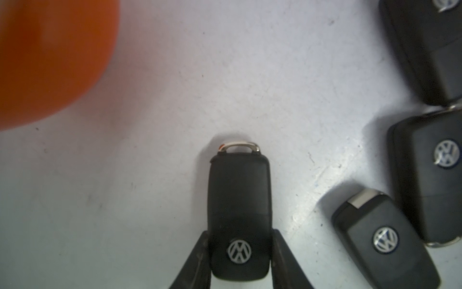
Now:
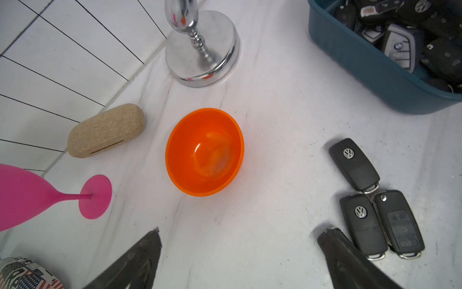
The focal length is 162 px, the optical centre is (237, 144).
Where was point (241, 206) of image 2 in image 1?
[155, 165]
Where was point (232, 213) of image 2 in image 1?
[134, 183]
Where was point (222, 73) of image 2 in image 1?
out of view
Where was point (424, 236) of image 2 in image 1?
out of view
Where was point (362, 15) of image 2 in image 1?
out of view
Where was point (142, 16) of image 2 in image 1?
out of view
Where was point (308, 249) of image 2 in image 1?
[309, 236]
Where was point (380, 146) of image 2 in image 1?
out of view
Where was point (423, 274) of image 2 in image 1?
out of view
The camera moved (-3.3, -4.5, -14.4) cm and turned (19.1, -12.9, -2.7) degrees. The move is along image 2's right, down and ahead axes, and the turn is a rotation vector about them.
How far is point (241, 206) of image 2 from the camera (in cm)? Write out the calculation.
Same point in image 1: (155, 165)
Lens distortion: small
Without the rotation = (155, 165) rotated by (-19.1, 12.9, 2.7) degrees = (189, 217)
Disparity in x = 189 - 241 = -52 px
Pixels from centre = 189 - 237 = -48 px
Depth = (focal length * move right - pixels from centre * move ahead) / disparity = (162 * (-3.3) - (-48) * (-14.4)) / (-52) = (-534.6 - 691.2) / (-52) = -1225.8 / (-52) = 23.6 cm
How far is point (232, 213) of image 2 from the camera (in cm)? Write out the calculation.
Same point in image 1: (134, 183)
Lens distortion: small
Without the rotation = (134, 183) rotated by (-19.1, 12.9, 2.7) degrees = (167, 234)
Disparity in x = 167 - 232 = -65 px
Pixels from centre = 167 - 237 = -70 px
Depth = (focal length * move right - pixels from centre * move ahead) / disparity = (162 * (-3.3) - (-70) * (-14.4)) / (-65) = (-534.6 - 1008) / (-65) = -1542.6 / (-65) = 23.7 cm
